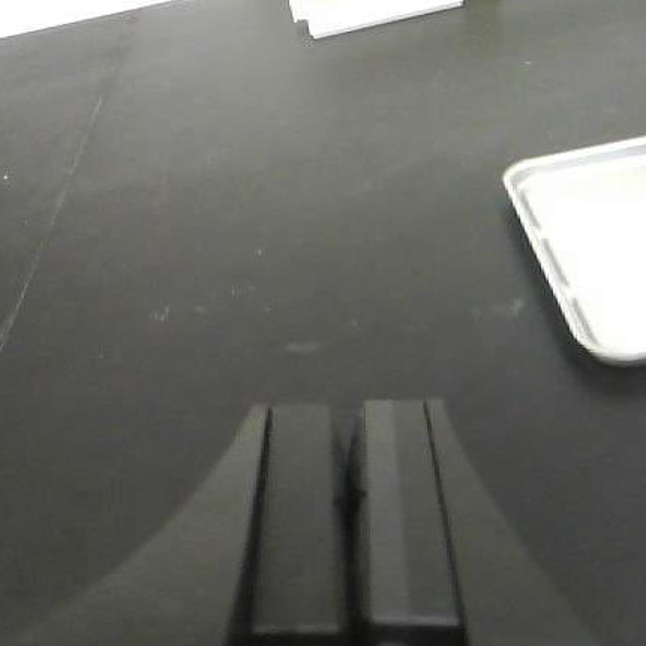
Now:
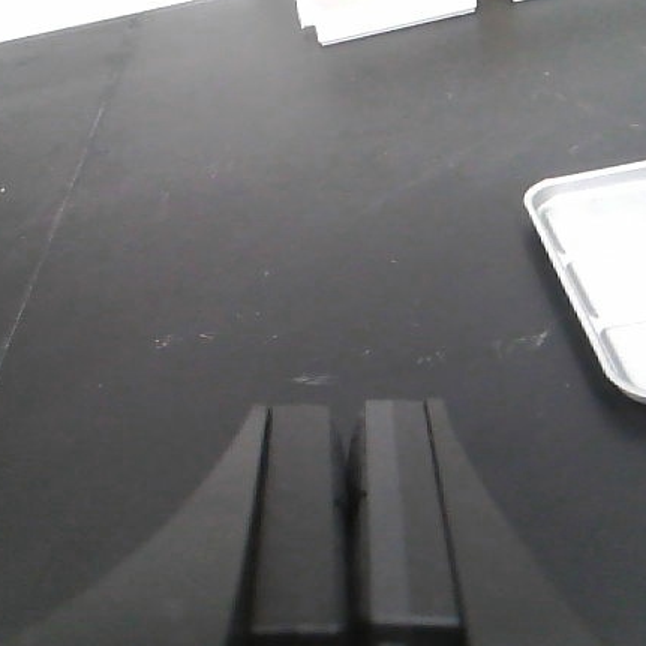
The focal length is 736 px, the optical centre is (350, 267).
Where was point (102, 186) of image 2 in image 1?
[101, 173]
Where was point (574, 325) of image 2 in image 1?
[547, 294]
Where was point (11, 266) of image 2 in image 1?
[14, 248]
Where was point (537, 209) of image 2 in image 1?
[515, 188]
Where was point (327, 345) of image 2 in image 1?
[317, 315]
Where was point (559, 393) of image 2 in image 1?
[533, 355]
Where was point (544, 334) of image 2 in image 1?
[520, 302]
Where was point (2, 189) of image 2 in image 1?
[4, 177]
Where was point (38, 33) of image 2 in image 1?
[36, 29]
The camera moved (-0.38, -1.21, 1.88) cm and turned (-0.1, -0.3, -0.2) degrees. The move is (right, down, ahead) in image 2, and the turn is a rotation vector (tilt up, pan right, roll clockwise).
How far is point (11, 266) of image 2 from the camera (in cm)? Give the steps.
Same point in image 1: (14, 248)
Lens distortion: small
Corrected for the turn = (14, 248) rotated by (0.1, 0.3, 0.2) degrees = (19, 246)
Shift in y = 246 - 266 = -20 px
Pixels from centre = 246 - 267 = -21 px
Depth = (focal length · move down - pixels from centre · move ahead) / shift = (736 · (-1.21) - (-21) · 1.88) / (-20) = (-890.56 - (-39.48)) / (-20) = -851.08 / (-20) = 42.6 cm
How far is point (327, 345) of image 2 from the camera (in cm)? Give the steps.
Same point in image 1: (317, 315)
Lens distortion: small
Corrected for the turn = (317, 315) rotated by (0.1, 0.3, 0.2) degrees = (321, 314)
Shift in y = 314 - 345 = -31 px
Pixels from centre = 314 - 267 = 47 px
Depth = (focal length · move down - pixels from centre · move ahead) / shift = (736 · (-1.21) - 47 · 1.88) / (-31) = (-890.56 - 88.36) / (-31) = -978.92 / (-31) = 31.6 cm
